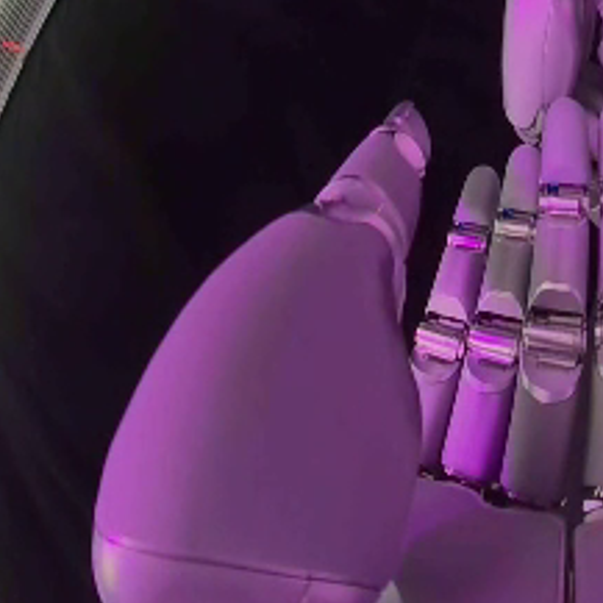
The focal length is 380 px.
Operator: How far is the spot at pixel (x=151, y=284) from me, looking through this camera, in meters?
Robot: 0.775 meters
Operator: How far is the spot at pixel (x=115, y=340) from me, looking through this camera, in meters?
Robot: 0.795 meters
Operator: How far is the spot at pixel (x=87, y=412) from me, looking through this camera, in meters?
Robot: 0.805 meters
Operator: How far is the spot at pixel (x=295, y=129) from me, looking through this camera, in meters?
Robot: 0.702 meters
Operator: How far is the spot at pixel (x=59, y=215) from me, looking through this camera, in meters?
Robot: 0.903 meters
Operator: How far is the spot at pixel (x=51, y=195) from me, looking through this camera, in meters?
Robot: 0.927 meters
